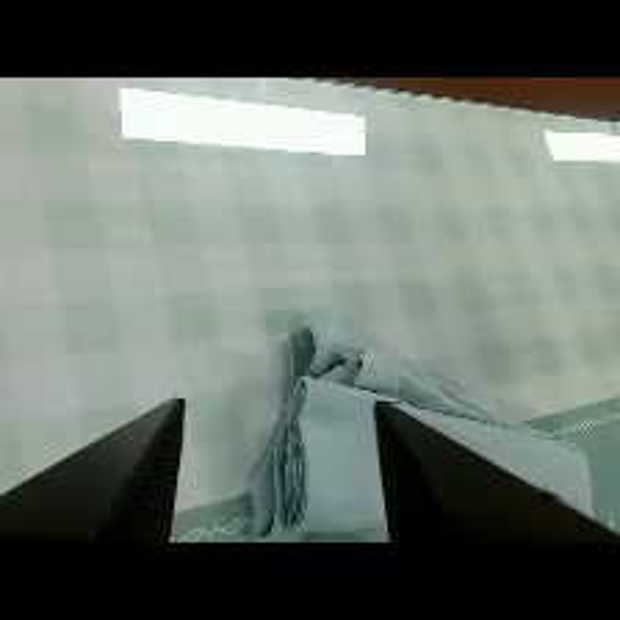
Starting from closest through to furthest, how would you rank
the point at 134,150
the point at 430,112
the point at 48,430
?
the point at 48,430 → the point at 134,150 → the point at 430,112

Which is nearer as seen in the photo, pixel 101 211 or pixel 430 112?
pixel 101 211

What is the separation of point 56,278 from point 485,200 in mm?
467

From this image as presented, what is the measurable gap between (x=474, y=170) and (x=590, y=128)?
266 mm

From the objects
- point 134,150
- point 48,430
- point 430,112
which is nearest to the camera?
point 48,430

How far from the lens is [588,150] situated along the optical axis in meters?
0.861

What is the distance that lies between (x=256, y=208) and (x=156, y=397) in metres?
0.188

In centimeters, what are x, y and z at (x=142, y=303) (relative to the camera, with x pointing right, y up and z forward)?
(-10.6, 1.3, 48.2)

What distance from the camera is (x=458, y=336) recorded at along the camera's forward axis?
63.3 centimetres

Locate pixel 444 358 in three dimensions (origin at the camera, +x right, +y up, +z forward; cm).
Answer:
(14.3, -3.5, 61.5)

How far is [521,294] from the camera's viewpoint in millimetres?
699

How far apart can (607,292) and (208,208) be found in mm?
504

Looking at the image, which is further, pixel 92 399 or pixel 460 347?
pixel 460 347

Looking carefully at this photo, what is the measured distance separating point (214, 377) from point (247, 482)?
80 mm

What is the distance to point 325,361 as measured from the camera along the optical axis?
1.795 feet

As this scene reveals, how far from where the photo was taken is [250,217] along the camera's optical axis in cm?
55.6

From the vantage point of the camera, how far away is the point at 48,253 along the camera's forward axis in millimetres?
459

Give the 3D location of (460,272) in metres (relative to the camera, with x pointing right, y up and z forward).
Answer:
(0.171, 0.048, 0.663)

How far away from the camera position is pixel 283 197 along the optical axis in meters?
0.580

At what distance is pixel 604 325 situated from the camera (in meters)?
0.756

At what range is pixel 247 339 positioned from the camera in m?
0.517

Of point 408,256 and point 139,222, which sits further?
point 408,256

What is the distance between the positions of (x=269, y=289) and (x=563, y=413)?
1.124 feet
